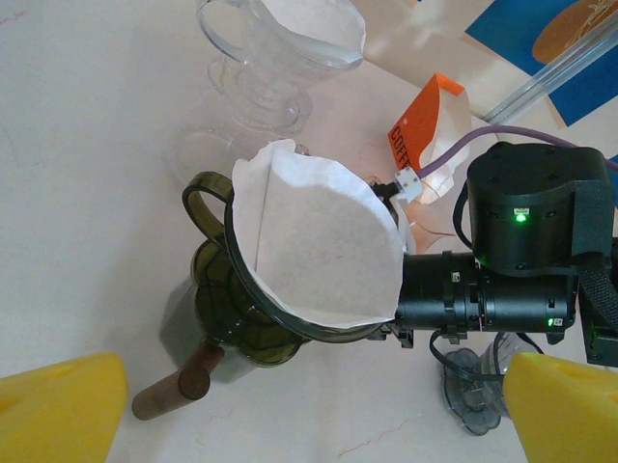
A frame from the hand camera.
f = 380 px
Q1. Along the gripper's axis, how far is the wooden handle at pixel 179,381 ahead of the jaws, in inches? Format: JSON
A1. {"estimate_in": 3.3}

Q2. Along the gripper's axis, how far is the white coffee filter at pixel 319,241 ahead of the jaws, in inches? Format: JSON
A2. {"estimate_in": 4.4}

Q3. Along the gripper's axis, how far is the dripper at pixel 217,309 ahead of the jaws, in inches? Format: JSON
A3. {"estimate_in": 4.7}

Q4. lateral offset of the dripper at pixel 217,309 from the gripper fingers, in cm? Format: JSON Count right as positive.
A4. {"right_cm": -5.8}

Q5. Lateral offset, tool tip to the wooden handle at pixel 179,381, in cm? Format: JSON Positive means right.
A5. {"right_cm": -7.5}

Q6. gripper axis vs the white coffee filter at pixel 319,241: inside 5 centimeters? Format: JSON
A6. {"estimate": true}

